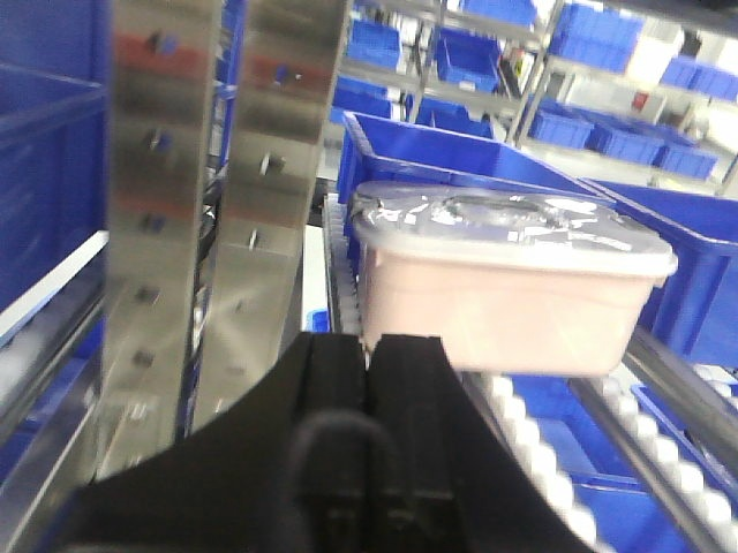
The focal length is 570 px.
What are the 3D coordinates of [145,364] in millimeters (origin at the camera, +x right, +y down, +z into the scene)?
(-146, 80, 402)

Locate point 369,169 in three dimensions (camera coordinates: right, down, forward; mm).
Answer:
(21, -100, 696)

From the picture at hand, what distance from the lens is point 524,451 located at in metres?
0.518

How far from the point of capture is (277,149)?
0.319m

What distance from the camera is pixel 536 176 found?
0.939 meters

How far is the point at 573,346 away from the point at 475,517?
0.553 meters

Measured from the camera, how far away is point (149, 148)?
313 mm

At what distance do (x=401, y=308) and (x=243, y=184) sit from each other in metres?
0.228

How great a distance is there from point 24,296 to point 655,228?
707mm

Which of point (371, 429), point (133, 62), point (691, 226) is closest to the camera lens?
point (371, 429)

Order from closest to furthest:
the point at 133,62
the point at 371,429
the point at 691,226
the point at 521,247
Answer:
the point at 371,429
the point at 133,62
the point at 521,247
the point at 691,226

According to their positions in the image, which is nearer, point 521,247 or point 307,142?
point 307,142

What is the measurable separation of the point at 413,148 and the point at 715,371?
609 millimetres

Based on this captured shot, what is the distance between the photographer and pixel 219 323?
0.394 metres

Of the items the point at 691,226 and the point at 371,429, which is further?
the point at 691,226

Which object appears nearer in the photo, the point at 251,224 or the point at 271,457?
the point at 271,457

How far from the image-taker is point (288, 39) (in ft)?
0.900

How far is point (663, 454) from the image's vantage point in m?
0.554

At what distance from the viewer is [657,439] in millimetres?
575

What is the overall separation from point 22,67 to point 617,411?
31.41 inches

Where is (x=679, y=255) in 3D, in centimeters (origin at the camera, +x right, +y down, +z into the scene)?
(38.6, 0.5, 67.1)

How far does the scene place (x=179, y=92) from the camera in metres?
0.273

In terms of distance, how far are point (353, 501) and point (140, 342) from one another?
362 mm
